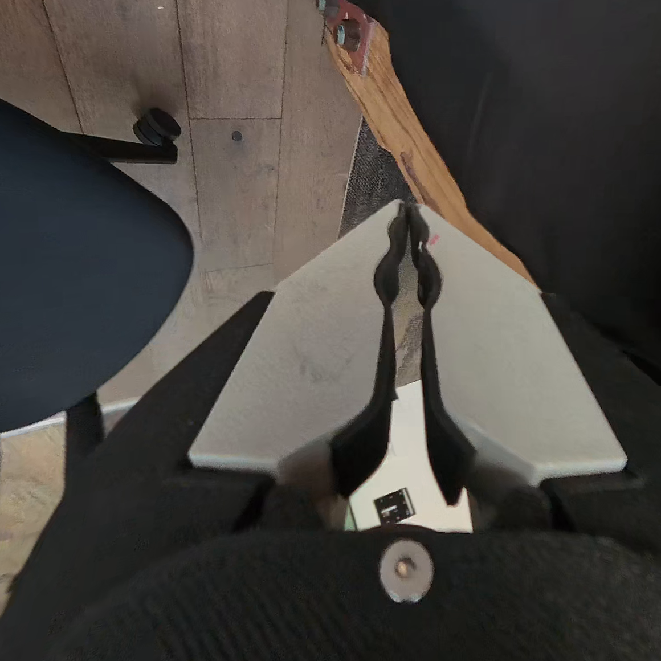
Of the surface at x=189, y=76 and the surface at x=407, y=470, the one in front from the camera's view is the surface at x=189, y=76.
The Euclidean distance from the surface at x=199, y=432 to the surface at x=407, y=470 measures 238cm.
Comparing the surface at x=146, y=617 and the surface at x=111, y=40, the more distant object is the surface at x=111, y=40.
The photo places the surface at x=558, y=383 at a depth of 7cm.
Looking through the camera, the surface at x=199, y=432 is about 8cm away.
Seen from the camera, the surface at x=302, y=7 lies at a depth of 70cm.
